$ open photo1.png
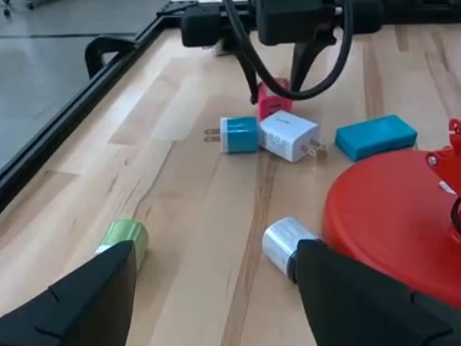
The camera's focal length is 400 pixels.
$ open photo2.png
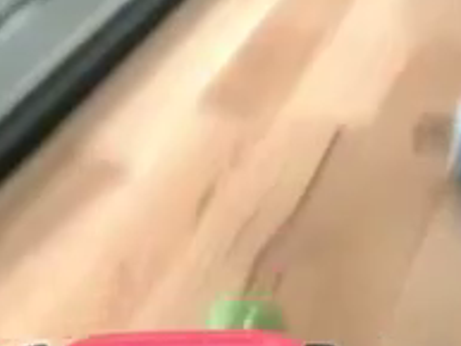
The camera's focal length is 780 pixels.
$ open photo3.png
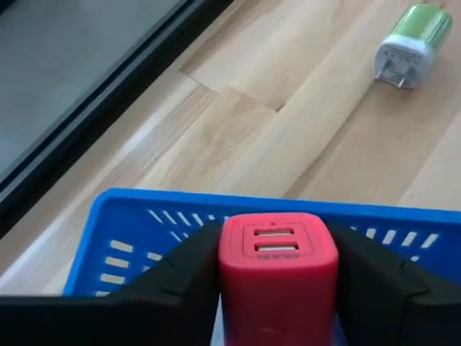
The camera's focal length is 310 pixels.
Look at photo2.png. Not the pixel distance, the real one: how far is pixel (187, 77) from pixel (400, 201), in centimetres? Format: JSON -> {"value_cm": 13.9}
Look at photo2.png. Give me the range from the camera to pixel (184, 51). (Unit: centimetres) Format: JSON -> {"value_cm": 45.4}
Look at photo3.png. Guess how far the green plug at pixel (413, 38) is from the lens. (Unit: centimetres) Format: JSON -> {"value_cm": 16.0}
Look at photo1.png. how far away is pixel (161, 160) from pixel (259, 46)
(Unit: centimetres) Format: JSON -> {"value_cm": 28.2}
